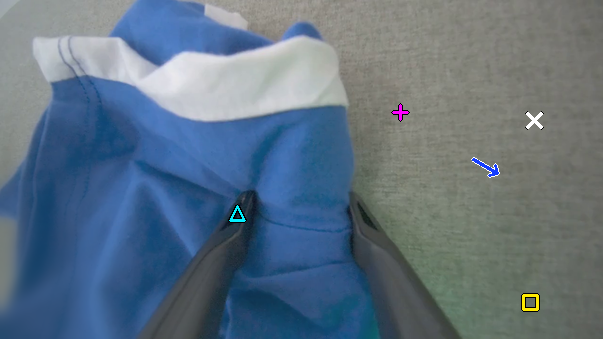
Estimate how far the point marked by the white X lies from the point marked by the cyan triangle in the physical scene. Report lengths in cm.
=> Approx. 12.2 cm.
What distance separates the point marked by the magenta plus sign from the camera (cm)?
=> Approx. 10.2 cm.
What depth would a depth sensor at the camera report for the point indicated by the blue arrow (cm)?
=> Approx. 8.8 cm.
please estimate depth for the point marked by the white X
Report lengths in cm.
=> Approx. 8.7 cm.
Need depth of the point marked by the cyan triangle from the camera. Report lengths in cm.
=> Approx. 9.1 cm.
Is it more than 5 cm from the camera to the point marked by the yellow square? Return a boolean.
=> True
